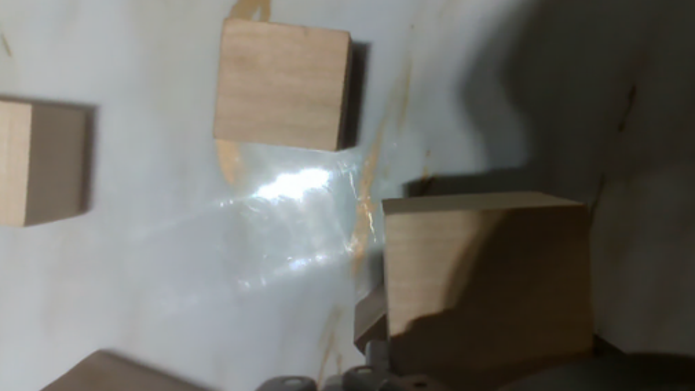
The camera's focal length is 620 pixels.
distance camera the spot at pixel column 515, row 146
1. 17 centimetres
2. 30 centimetres
2.
Can you tell how far the spot at pixel column 395, row 95 is from the camera?
1. 15 centimetres
2. 30 centimetres
3. 4 centimetres
4. 7 centimetres
2.
does the spot at pixel column 97, row 99 sit further than 20 centimetres away from the lens
1. No
2. Yes
2.
What is the direct line distance between the spot at pixel column 515, row 146 and the spot at pixel column 97, row 99?
1. 20 centimetres
2. 67 centimetres
3. 30 centimetres
4. 45 centimetres
1.
From where this photo was taken, how far away is the spot at pixel column 169, row 40?
1. 30 centimetres
2. 18 centimetres
3. 51 centimetres
1.
I'd like the distance from the camera to the spot at pixel column 168, row 46.
1. 30 centimetres
2. 63 centimetres
3. 14 centimetres
4. 7 centimetres
1.
What's the straight distance from the spot at pixel column 169, row 40 over to the spot at pixel column 296, row 17?
1. 2 centimetres
2. 3 centimetres
3. 6 centimetres
3.
What is the depth value of the spot at pixel column 154, row 128?
1. 30 centimetres
2. 19 centimetres
1.
